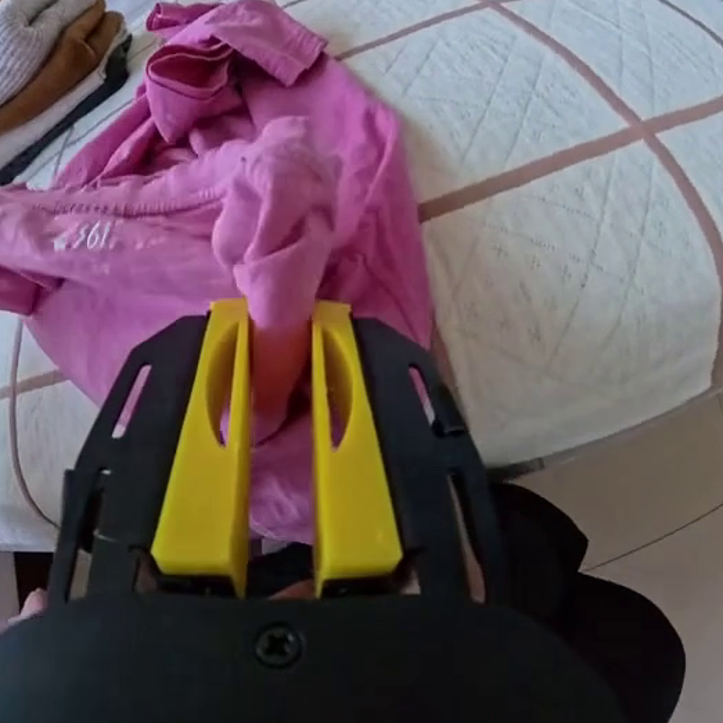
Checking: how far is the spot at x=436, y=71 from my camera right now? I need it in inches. 9.3
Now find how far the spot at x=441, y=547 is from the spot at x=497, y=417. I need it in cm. 14.7
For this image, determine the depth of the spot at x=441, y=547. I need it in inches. 2.6
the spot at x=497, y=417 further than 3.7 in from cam yes
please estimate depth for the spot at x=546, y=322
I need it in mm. 187
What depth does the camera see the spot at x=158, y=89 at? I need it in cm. 20.2
